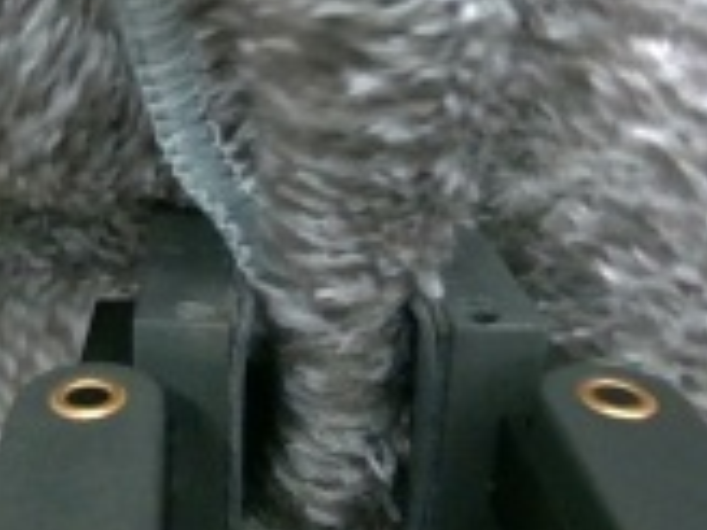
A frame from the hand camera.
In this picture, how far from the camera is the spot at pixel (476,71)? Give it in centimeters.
Close to 7.9 cm.
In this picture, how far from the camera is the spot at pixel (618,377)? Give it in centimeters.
Close to 7.7 cm.
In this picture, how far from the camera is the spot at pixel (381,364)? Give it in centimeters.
Close to 8.3 cm.
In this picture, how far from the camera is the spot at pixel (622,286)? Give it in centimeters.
Close to 9.6 cm.
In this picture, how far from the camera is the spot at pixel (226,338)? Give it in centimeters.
Close to 7.4 cm.
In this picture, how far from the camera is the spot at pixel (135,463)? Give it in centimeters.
Close to 6.1 cm.
